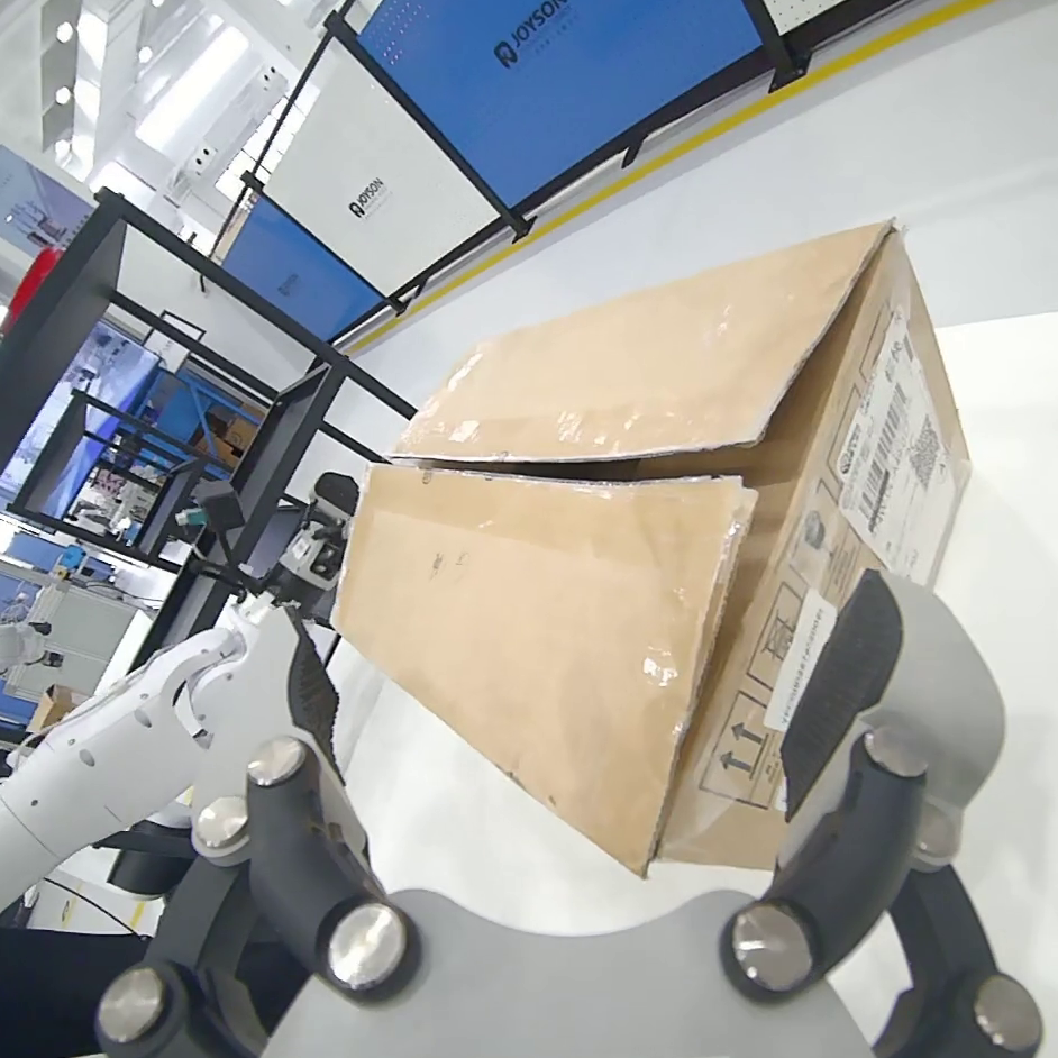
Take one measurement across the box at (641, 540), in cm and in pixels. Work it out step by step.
Real size ≈ 24.1 cm
Edges: (511, 776), (807, 243)
Size in pixels = √((807 − 511)² + (776 − 243)²) = 610 px
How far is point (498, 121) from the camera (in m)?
2.267
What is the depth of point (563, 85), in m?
2.046
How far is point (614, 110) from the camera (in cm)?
208.9
